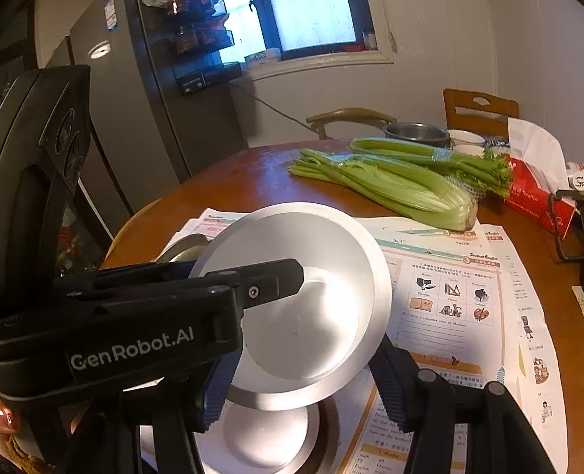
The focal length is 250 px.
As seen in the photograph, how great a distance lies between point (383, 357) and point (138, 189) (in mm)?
1326

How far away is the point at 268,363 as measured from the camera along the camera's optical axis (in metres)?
0.131

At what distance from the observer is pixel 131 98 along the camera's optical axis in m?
0.764

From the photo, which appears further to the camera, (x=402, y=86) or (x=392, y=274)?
(x=402, y=86)

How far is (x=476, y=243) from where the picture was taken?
0.286 meters

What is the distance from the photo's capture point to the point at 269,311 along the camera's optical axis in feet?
0.497

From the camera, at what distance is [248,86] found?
50.49 inches

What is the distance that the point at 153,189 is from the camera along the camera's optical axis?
1.064 m

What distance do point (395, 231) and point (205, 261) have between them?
10.98 inches

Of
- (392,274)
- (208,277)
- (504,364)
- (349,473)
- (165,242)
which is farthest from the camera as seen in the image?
(165,242)

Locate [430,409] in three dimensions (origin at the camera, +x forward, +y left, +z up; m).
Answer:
(0.051, -0.039, -0.048)

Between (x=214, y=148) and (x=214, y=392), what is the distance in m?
1.316

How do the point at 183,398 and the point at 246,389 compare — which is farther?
the point at 246,389

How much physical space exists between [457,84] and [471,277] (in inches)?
51.35

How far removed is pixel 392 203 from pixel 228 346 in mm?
365

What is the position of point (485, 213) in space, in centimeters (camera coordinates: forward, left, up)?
(33.2, -32.4, 4.8)

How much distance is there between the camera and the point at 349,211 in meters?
0.404

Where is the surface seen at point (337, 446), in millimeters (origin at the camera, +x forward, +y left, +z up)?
(147, -35, -166)

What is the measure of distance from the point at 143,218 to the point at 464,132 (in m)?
0.870

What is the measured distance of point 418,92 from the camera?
1059 millimetres

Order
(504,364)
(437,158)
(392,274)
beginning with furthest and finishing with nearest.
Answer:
1. (437,158)
2. (392,274)
3. (504,364)

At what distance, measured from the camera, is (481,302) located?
0.215 metres

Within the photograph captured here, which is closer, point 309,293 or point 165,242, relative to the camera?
point 309,293
